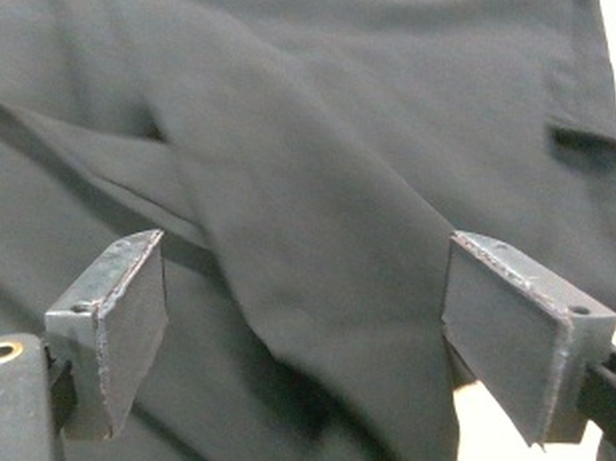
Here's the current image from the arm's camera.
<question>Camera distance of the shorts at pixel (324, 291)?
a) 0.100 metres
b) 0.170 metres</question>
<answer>b) 0.170 metres</answer>
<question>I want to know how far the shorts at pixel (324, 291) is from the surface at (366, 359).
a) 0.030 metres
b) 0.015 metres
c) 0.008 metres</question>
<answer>a) 0.030 metres</answer>
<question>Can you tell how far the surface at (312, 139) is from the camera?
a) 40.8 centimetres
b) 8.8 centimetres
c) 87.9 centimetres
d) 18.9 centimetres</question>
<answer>d) 18.9 centimetres</answer>
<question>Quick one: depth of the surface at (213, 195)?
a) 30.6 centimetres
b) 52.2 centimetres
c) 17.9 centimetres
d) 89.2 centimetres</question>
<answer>c) 17.9 centimetres</answer>
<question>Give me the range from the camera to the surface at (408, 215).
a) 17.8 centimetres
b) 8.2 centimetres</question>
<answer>a) 17.8 centimetres</answer>
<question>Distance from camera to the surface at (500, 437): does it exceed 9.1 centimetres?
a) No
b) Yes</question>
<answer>b) Yes</answer>
